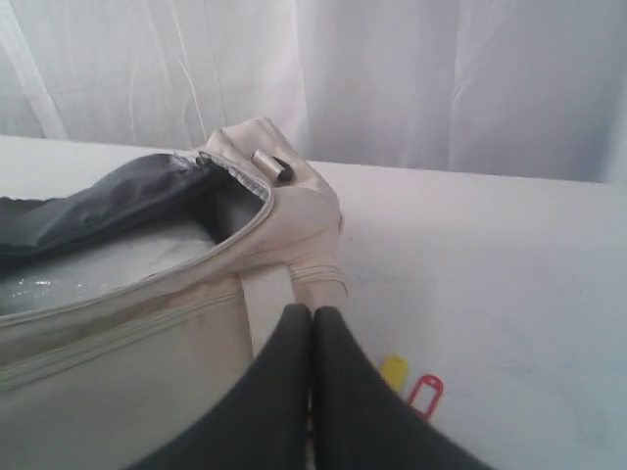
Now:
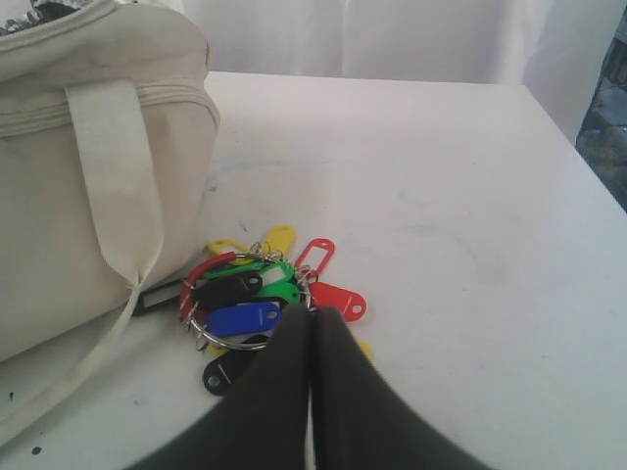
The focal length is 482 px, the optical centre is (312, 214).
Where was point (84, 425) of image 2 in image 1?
out of view
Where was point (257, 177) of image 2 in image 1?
[371, 293]
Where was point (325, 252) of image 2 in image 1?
[434, 391]
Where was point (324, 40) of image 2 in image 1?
[433, 132]
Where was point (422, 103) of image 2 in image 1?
[529, 206]
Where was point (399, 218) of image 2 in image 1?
[503, 354]
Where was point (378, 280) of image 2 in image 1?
[482, 425]
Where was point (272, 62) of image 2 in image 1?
[383, 149]
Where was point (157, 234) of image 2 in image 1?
hidden
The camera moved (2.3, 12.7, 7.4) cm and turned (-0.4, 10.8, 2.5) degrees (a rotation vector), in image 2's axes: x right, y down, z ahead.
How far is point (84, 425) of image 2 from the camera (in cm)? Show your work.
Same point in image 1: out of view, so can't triangulate
Depth ≈ 27.8 cm
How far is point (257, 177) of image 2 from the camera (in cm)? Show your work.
Same point in image 1: (371, 293)
Lens distortion: small
Corrected for the turn = (371, 293) rotated by (0.4, -10.8, -2.5) degrees = (283, 288)
Disparity in y = 288 - 177 = 111 px
Pixels from centre = 288 - 214 = 74 px
Depth = (focal length × move down - pixels from centre × move ahead) / disparity = (482 × 12.7 - 74 × 7.4) / 111 = (6121.4 - 547.6) / 111 = 5573.8 / 111 = 50.2 cm
